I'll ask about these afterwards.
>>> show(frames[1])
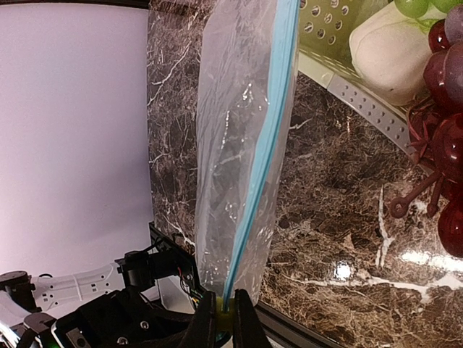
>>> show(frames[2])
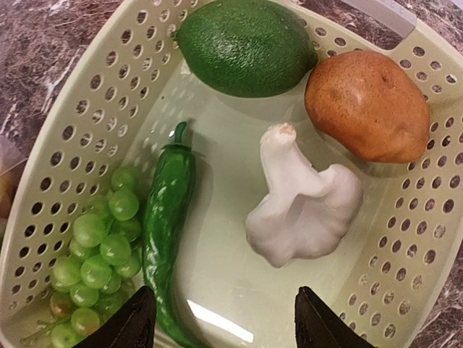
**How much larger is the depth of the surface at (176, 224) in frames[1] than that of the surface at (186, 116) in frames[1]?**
around 9.3 cm

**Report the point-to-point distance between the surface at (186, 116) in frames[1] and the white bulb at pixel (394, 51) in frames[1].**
around 39.5 cm

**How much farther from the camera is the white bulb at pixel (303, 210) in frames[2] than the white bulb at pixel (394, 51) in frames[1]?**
4.6 cm

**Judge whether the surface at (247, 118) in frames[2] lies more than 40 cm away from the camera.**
no

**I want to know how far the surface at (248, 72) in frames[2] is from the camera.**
around 12.7 cm

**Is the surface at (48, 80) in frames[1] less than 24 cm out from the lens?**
no

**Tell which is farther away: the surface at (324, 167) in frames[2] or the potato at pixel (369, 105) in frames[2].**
the surface at (324, 167) in frames[2]

